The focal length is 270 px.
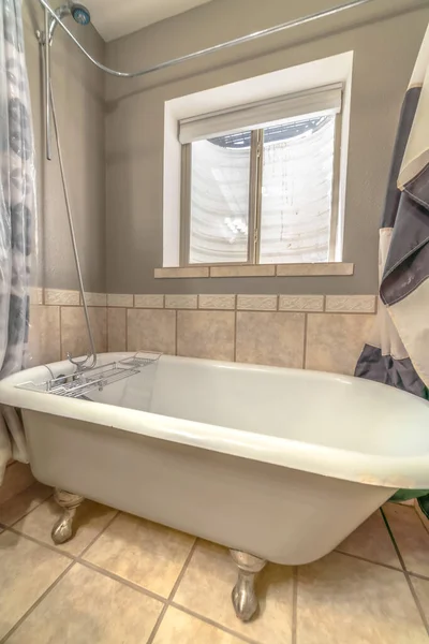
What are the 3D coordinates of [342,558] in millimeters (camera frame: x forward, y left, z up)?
(820, -389, -718)

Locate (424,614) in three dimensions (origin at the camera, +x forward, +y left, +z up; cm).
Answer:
(66, -51, -71)

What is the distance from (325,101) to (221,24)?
0.58 m

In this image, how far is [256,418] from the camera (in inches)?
43.4

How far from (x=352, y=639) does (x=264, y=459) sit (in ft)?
1.75

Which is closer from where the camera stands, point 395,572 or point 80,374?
point 395,572

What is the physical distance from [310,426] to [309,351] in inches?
12.4

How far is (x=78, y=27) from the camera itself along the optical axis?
128 centimetres

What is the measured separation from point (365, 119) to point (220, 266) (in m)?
0.81

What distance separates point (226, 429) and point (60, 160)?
3.78 ft

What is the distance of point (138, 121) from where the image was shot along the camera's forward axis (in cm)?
140

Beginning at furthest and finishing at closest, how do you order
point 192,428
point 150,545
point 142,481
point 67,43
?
point 67,43 > point 150,545 > point 142,481 > point 192,428

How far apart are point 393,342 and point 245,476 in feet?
2.36

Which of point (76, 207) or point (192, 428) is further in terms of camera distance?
point (76, 207)

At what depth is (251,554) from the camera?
63 cm

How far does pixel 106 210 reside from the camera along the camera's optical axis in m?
1.49

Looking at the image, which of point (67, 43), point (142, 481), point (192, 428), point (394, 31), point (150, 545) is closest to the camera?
point (192, 428)

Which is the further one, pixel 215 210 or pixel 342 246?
pixel 215 210

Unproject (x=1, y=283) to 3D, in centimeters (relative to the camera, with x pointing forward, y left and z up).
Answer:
(83, 65, 12)

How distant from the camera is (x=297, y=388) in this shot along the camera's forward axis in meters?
1.05

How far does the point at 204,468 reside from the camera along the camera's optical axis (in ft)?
1.98

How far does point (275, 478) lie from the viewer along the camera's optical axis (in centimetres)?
54

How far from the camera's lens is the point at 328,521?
0.54 m
